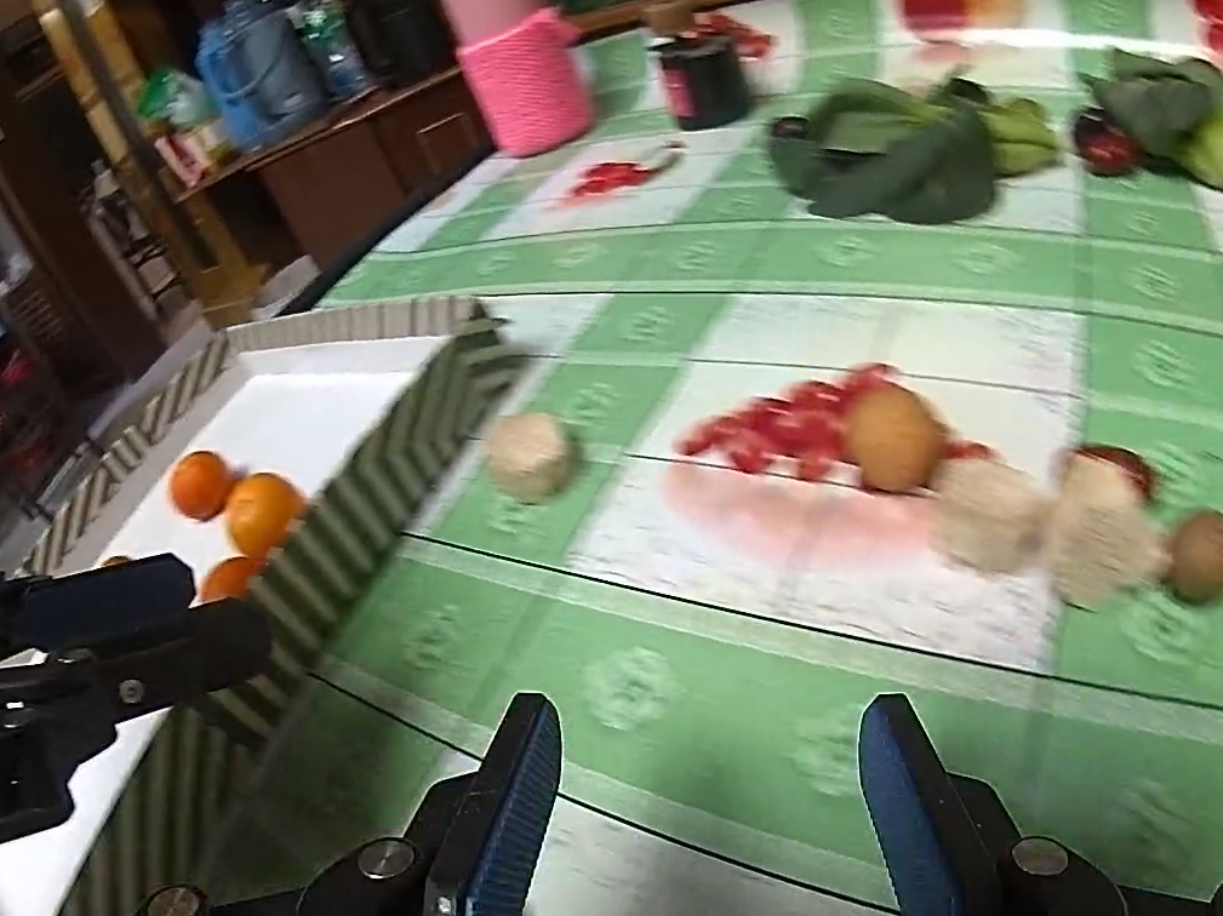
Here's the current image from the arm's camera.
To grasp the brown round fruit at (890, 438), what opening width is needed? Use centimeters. 2.6 cm
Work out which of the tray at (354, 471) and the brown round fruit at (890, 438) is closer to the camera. The brown round fruit
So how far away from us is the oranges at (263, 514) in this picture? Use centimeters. 23.9 cm
